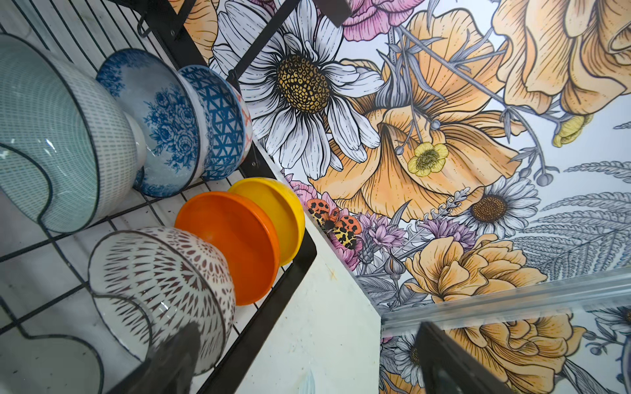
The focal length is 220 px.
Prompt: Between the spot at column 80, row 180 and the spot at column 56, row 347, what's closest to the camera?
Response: spot at column 56, row 347

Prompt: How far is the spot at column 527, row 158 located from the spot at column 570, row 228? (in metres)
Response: 0.148

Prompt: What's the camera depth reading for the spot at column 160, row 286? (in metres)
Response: 0.211

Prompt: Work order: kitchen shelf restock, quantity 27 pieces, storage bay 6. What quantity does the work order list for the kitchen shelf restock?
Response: 27 pieces

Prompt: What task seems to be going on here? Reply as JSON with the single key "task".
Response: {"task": "handling bowls at a dish rack"}

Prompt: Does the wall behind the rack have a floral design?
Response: Yes, it does.

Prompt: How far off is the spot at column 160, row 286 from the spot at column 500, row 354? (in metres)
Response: 0.583

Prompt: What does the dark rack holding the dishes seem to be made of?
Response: Metal wire

